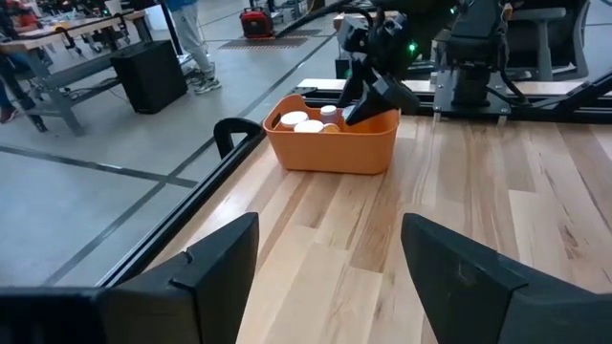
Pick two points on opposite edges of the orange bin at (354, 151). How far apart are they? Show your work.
True size ≈ 19.3 cm
Opposite edges: (264, 127), (393, 147)
Size in pixels = √((393 − 264)² + (147 − 127)²) = 131 px
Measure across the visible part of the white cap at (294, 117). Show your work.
True size ≈ 4.2 cm
Opposite edges: (282, 124), (305, 112)
Size in pixels = √((305 − 282)² + (124 − 112)²) = 26 px
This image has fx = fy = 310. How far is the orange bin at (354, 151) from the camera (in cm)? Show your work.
Distance from the camera = focal length × true size / size in pixels = 310 × 19.3 / 131 = 45.7 cm
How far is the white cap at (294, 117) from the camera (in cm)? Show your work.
Distance from the camera = focal length × true size / size in pixels = 310 × 4.2 / 26 = 50.1 cm
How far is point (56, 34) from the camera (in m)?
2.462
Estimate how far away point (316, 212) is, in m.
0.415
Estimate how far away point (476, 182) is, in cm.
42.0
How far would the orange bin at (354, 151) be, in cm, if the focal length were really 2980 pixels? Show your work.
Distance from the camera = focal length × true size / size in pixels = 2980 × 19.3 / 131 = 439.0 cm
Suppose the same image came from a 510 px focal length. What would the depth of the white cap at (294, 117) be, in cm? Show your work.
Distance from the camera = focal length × true size / size in pixels = 510 × 4.2 / 26 = 82.4 cm
